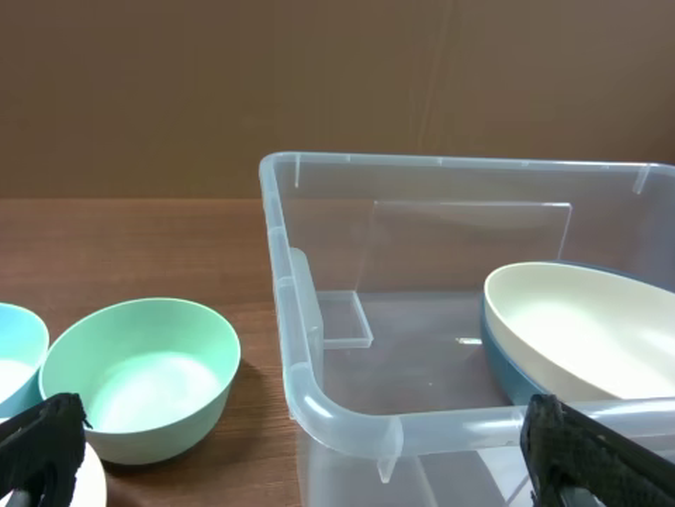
<question>In a per-half count of items, which half's total, left or right, does the green bowl at <144, 358> not add to?
A. left
B. right</question>
<answer>B.</answer>
<question>Moving the green bowl at <144, 358> away from the photo's centre by pushing: which side is the pusher on, right or left?
A. right
B. left</question>
<answer>A.</answer>
